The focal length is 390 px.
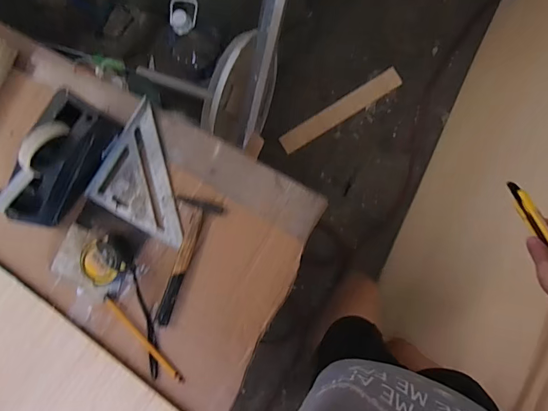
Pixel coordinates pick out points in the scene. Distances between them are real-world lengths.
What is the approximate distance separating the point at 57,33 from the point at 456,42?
1.42m

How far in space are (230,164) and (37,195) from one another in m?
0.29

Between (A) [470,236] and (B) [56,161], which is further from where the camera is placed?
(A) [470,236]

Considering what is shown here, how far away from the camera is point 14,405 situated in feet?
2.01

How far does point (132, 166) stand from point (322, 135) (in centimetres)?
88.3

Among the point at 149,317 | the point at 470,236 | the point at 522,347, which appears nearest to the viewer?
the point at 149,317

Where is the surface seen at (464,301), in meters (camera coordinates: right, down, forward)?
(0.484, 0.244, 0.983)

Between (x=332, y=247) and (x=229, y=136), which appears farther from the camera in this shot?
(x=332, y=247)

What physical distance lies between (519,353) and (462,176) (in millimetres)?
472

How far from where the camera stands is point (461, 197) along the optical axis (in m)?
1.08

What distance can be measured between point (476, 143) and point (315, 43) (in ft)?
2.14

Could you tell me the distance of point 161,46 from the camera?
1.47 meters

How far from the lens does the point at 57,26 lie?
4.653 feet

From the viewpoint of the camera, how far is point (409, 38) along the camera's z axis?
138.2cm

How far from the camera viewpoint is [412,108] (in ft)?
4.45

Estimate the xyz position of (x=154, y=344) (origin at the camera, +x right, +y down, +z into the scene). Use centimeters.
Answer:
(-18.9, 22.1, 61.6)

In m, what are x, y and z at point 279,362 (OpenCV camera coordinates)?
(0.019, 0.567, 1.402)

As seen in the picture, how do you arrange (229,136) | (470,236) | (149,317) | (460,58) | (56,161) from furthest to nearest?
1. (460,58)
2. (229,136)
3. (470,236)
4. (149,317)
5. (56,161)

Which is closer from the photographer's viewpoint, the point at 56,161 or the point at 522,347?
the point at 56,161

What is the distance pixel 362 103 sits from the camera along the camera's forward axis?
137.8 centimetres

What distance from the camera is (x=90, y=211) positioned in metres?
0.63

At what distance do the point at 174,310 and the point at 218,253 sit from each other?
4.49 inches

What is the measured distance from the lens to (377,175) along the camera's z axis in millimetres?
1369
